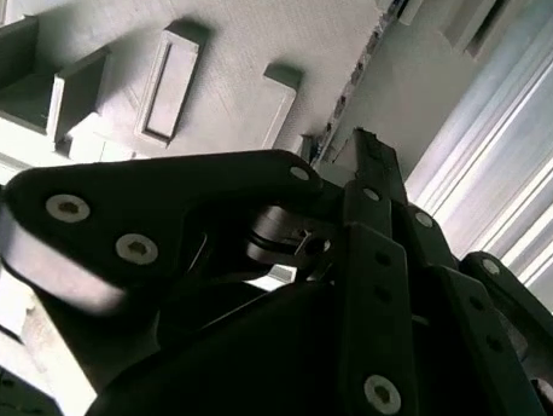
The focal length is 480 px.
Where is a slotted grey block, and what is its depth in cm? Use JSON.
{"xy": [182, 41], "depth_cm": 21.0}
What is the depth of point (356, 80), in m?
0.22
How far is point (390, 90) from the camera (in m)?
0.23
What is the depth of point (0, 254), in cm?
7.3
